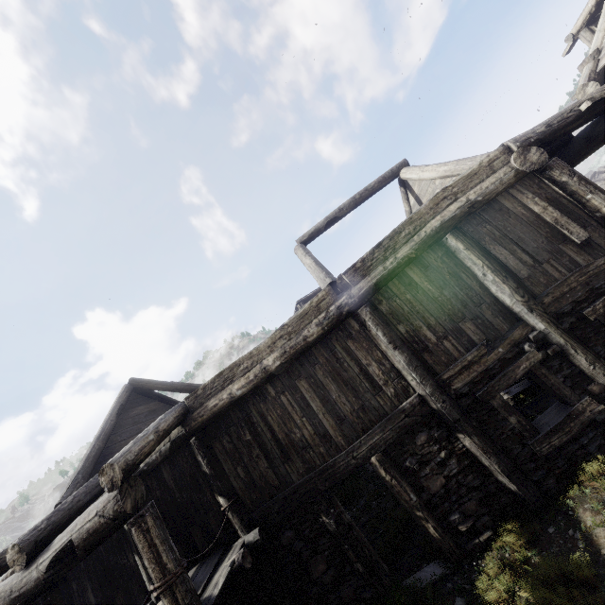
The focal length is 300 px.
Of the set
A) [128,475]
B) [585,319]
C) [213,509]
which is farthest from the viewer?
[213,509]

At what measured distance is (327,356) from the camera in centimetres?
659

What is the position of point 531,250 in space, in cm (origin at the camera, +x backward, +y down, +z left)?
(-596, -102, -452)

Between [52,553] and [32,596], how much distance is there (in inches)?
30.7

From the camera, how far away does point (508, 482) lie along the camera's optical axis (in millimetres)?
5422

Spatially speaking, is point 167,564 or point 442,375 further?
point 442,375

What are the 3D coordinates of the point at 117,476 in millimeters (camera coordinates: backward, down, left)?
(-4688, 2703, 2864)

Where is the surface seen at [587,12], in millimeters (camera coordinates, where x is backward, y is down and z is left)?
(-11586, -11097, -10916)

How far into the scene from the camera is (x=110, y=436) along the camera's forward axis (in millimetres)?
10477

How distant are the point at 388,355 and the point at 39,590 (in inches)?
276

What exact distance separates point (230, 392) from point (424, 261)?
5136 mm

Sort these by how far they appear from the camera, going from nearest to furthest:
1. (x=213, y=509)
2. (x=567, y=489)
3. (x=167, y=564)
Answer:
(x=167, y=564) < (x=567, y=489) < (x=213, y=509)

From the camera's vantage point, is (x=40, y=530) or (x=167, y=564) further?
(x=40, y=530)

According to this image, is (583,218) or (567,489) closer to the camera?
(567,489)

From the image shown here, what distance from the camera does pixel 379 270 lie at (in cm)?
654

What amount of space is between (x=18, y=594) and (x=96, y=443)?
17.7ft

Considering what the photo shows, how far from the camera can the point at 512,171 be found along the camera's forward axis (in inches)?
243

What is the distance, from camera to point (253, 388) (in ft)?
22.2

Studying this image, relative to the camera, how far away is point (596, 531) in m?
4.38

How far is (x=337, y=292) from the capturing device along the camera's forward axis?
287 inches

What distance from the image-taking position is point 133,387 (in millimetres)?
12766

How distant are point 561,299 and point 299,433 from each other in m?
5.79

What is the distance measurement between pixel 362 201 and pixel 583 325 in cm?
789
